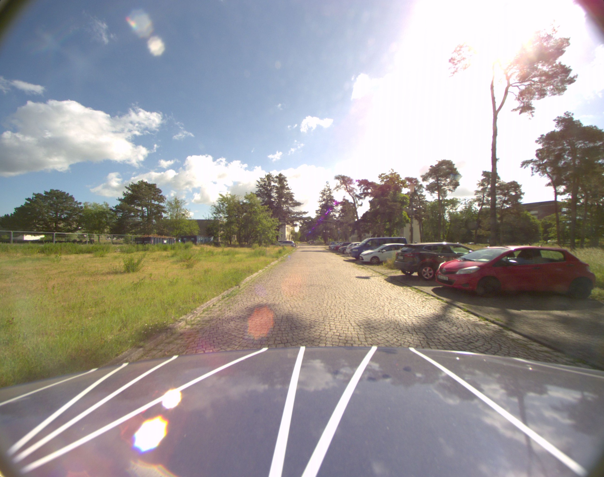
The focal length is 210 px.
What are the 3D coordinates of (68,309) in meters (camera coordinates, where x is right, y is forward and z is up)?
(-5.30, 4.80, -1.56)

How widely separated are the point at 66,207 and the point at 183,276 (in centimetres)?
8696

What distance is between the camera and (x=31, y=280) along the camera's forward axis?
8044mm

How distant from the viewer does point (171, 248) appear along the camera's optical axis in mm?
23999

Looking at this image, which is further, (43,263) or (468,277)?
(43,263)

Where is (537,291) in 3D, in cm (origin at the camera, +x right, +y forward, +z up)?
(659, 596, -141)

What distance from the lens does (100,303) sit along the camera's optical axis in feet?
16.5

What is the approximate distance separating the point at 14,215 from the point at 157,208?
39.4 metres

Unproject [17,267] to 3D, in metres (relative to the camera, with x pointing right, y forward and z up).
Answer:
(-14.62, 10.85, -1.36)

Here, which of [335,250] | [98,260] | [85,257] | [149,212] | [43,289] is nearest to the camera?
[43,289]

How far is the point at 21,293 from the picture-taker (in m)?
6.20

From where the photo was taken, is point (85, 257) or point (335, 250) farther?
point (335, 250)

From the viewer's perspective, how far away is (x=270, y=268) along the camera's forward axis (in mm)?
12936

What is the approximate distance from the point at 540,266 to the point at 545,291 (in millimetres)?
1956

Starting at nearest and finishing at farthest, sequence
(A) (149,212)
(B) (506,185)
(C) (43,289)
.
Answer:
(C) (43,289), (B) (506,185), (A) (149,212)

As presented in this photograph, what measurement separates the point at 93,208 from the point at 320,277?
8388 cm

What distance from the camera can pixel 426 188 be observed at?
61.9 meters

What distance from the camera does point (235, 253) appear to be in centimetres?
1917

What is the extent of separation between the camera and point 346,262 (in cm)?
1886

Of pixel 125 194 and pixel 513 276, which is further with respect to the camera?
pixel 125 194

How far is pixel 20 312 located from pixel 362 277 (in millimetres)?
10734

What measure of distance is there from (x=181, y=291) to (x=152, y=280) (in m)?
2.89

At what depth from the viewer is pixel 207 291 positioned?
6.41 m
